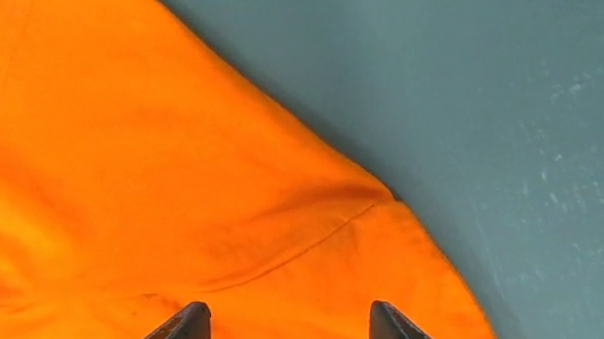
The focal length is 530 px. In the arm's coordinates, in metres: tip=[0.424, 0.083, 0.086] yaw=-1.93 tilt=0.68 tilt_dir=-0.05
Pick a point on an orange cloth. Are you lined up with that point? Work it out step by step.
Orange cloth: at (107, 180)
Spot straight below the gripper: (323, 263)
Offset right in the image ≈ -0.093 m
Offset up in the image ≈ 0.027 m
Image right, in the arm's axes = (cos(yaw), sin(yaw)) = (cos(-1.93), sin(-1.93)) = (-0.352, -0.936)
Image up, in the arm's axes = (-sin(yaw), cos(yaw)) = (0.936, -0.352)
Move = offset right × image right + offset up × image up = -0.093 × (-0.352, -0.936) + 0.027 × (0.936, -0.352) = (0.058, 0.078) m
New position = tip + move = (0.424, 0.083) + (0.058, 0.078) = (0.482, 0.161) m
Distance to move = √(0.058² + 0.078²) = 0.097 m
Lined up (within 0.02 m)? 0.097 ≥ 0.02, so no
